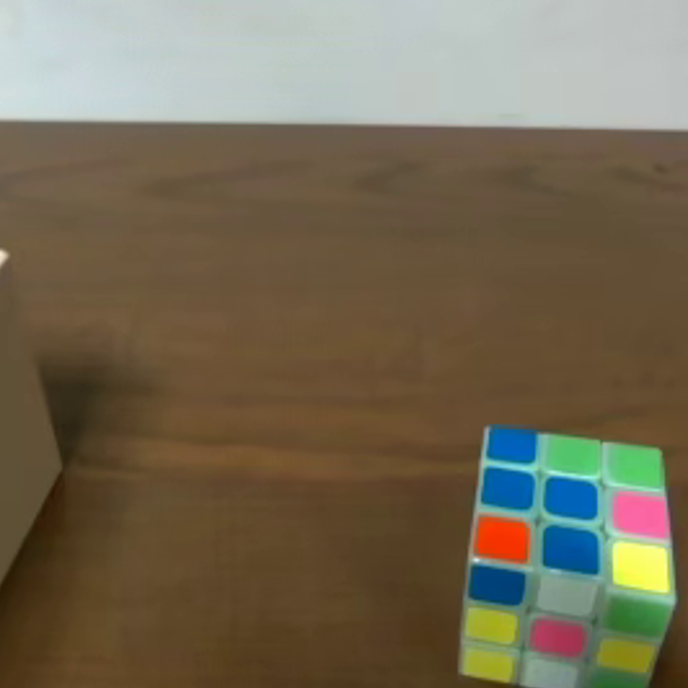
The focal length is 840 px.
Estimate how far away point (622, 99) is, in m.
0.59
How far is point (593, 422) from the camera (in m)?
0.36
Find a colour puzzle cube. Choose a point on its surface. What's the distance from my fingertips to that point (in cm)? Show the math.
Where the fingertips would meet: at (344, 594), depth: about 9.5 cm
Colour puzzle cube: at (570, 596), depth: about 22.8 cm
Forward = object depth - fingertip depth = 22.8 - 9.5 = 13.3 cm
Right of the fingertips: about 6.1 cm
Down from the fingertips: about 5.0 cm
Straight-line distance = sqrt(forward^2 + right^2 + down^2) = sqrt(13.3^2 + 6.1^2 + 5.0^2) = 15.5 cm
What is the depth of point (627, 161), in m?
0.57
